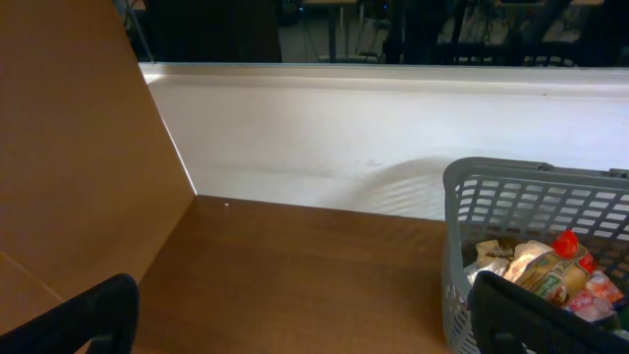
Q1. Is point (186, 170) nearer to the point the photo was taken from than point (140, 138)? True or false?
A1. false

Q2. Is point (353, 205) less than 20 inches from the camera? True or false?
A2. false

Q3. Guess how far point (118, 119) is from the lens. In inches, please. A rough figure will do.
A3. 26 inches

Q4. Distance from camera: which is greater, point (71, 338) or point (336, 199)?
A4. point (336, 199)

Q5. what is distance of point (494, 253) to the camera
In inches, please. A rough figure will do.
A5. 25 inches

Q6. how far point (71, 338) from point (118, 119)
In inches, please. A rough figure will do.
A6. 28 inches

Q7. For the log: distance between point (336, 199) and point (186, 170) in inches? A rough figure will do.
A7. 17 inches

